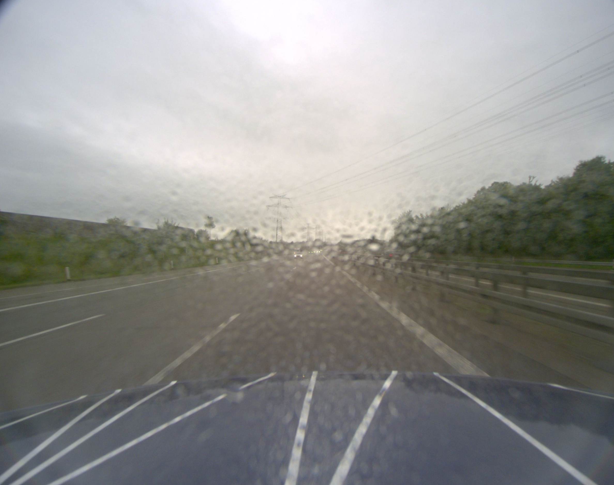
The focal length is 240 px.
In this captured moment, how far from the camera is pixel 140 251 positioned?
99.6 ft

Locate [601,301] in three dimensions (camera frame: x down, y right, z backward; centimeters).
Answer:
(128, 645, -485)

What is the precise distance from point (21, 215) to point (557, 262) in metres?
55.8

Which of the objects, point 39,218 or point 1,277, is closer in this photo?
point 1,277

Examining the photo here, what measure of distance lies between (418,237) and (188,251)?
56193 mm

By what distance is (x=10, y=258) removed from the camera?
61.2 feet

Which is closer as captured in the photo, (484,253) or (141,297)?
(141,297)

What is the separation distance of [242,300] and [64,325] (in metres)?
4.44

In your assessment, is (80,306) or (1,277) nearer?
(80,306)

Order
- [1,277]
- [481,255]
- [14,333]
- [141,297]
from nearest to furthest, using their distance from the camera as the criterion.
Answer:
1. [14,333]
2. [141,297]
3. [1,277]
4. [481,255]

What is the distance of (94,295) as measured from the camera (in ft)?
34.7

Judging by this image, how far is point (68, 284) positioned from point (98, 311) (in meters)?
12.8

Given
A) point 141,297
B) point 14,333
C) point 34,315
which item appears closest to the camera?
point 14,333

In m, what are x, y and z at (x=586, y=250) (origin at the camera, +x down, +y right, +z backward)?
(0.93, 34.27, -27.52)

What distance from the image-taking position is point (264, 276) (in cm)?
1590

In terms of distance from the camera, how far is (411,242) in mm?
71126

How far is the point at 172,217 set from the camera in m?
32.2

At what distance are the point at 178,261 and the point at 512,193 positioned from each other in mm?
53071

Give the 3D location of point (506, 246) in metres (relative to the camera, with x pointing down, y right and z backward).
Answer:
(0.77, 33.08, -37.70)

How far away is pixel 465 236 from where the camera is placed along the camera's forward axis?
153 feet

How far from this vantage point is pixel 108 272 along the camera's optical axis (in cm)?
2301

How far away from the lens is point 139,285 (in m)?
13.7

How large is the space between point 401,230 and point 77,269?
73.4m
